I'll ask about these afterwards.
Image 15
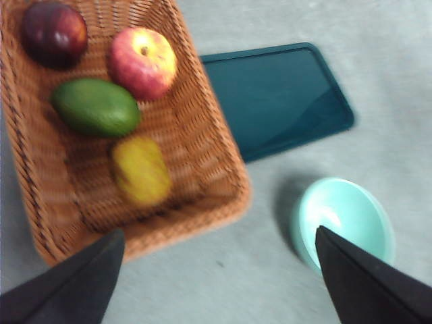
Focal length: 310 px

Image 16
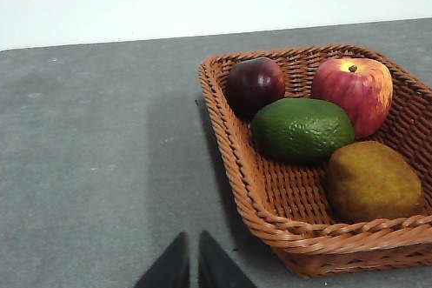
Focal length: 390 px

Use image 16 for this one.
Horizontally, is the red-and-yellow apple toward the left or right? right
